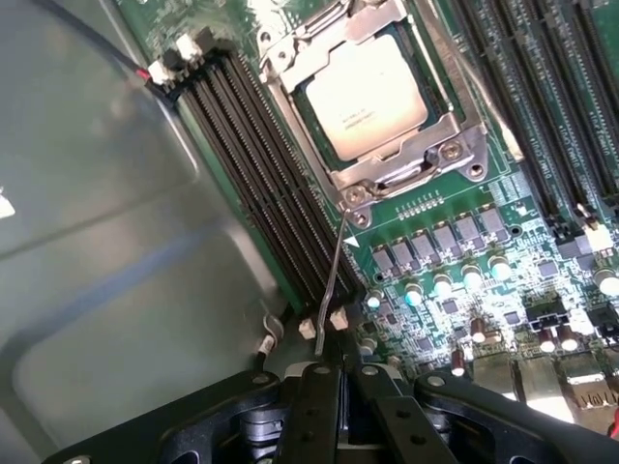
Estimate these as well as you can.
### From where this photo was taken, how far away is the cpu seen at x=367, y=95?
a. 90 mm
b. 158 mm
b.

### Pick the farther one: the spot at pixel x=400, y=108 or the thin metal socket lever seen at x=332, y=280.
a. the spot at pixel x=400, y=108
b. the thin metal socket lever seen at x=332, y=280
b.

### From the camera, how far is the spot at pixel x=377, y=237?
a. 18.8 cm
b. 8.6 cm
a.

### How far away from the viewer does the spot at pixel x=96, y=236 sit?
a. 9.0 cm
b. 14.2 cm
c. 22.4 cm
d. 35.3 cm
b.

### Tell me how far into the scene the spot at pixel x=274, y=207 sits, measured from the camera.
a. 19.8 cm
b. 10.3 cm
a.

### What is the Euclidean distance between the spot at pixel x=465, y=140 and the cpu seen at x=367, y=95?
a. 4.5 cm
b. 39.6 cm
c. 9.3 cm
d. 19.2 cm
a.

